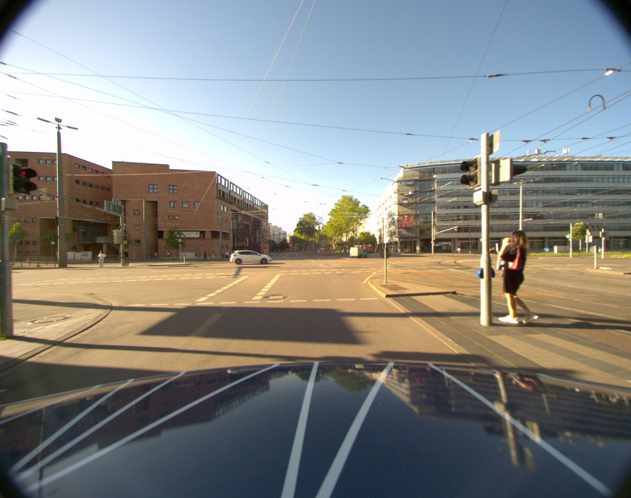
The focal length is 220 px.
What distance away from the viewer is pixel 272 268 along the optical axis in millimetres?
18896

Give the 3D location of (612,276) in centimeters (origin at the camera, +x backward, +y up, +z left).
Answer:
(-1124, -126, -1501)

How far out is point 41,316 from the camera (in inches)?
234

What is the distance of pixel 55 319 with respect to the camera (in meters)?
5.75

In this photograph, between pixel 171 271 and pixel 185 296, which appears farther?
pixel 171 271

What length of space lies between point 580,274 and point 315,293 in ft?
49.9

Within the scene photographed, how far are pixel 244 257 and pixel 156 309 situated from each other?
16.5 metres

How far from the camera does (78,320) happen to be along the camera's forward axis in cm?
571

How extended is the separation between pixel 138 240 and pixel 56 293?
53273mm

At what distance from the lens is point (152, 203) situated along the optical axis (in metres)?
50.4

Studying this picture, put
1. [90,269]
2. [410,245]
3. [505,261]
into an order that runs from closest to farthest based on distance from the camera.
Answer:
[505,261] < [90,269] < [410,245]

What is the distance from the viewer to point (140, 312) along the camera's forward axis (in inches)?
253

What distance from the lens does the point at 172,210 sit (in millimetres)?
49829

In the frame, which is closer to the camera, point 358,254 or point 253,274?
point 253,274

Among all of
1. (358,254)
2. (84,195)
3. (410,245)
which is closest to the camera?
(358,254)

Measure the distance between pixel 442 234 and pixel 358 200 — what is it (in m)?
30.3

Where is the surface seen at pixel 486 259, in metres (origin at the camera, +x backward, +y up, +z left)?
(-3.90, -0.15, -2.99)

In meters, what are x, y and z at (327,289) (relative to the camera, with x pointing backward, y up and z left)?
(-8.82, -1.53, -0.42)

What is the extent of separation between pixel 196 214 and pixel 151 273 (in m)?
39.0

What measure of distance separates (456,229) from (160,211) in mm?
67209

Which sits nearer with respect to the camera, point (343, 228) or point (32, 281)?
point (32, 281)

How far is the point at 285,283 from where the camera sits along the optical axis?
10.7 m

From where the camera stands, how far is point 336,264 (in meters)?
22.6
